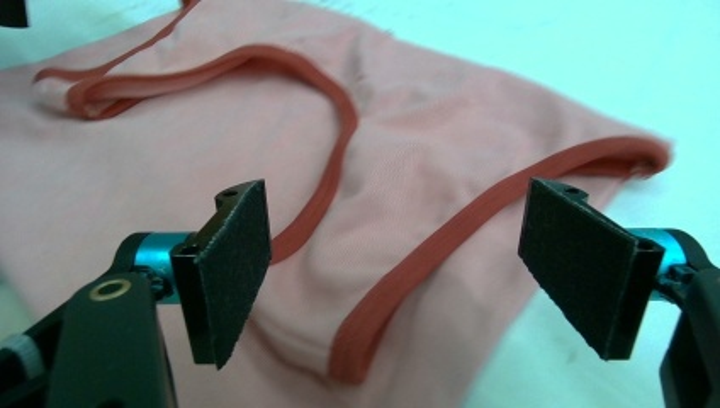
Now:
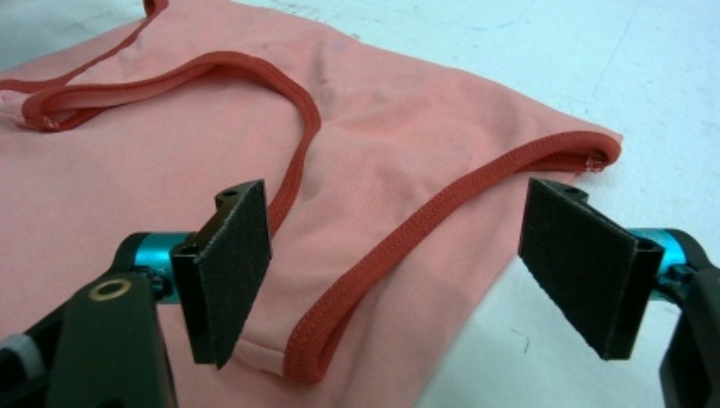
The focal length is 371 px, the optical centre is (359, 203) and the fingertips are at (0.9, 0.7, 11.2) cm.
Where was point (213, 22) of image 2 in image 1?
[248, 15]
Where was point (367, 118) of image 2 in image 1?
[406, 116]
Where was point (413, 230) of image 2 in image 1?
[454, 232]
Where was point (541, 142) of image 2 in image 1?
[586, 147]
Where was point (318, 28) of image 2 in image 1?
[353, 23]
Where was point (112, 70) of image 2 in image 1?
[150, 61]
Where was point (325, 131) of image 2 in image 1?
[363, 128]
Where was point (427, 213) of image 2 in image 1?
[468, 215]
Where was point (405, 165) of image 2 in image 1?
[445, 165]
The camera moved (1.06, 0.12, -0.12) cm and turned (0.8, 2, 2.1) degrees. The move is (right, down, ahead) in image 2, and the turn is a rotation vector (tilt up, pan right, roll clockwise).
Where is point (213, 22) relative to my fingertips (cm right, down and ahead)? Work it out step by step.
Match in image 1: (248, 15)
Lens distortion: small
With the camera's turn undone = (248, 15) rotated by (-0.8, -2, -2.1) degrees = (228, 24)
Disparity in x = 228 - 213 = 15 px
Pixels from centre = 228 - 359 = -131 px
Depth = (focal length · move right - pixels from centre · move ahead) / disparity = (371 · 1.06 - (-131) · (-0.12)) / 15 = (393.26 - 15.72) / 15 = 377.54 / 15 = 25.2 cm
Right of the camera = (x - centre x) · depth / focal length = (213 - 359) · 25.2 / 371 = -9.9 cm
Down from the camera = (y - centre y) · depth / focal length = (22 - 203) · 25.2 / 371 = -12.3 cm
From the fingertips = (right, down, depth) - fingertips = (-9.9, -12.3, 25.2) - (0.9, 0.7, 11.2) = (-10.8, -13.0, 14.0) cm
Would the fingertips close on that exact spot? no
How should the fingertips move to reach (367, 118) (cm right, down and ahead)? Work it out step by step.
Match in image 1: (406, 116)
Lens distortion: small
With the camera's turn undone = (406, 116) rotated by (-0.8, -2, -2.1) degrees = (390, 120)
Disparity in x = 390 - 367 = 23 px
Pixels from centre = 390 - 359 = 31 px
Depth = (focal length · move right - pixels from centre · move ahead) / disparity = (371 · 1.06 - 31 · (-0.12)) / 23 = (393.26 - (-3.72)) / 23 = 396.98 / 23 = 17.3 cm
Right of the camera = (x - centre x) · depth / focal length = (367 - 359) · 17.3 / 371 = 0.4 cm
Down from the camera = (y - centre y) · depth / focal length = (118 - 203) · 17.3 / 371 = -4.0 cm
From the fingertips = (right, down, depth) - fingertips = (0.4, -4.0, 17.3) - (0.9, 0.7, 11.2) = (-0.5, -4.7, 6.1) cm
Would the fingertips close on that exact spot? no
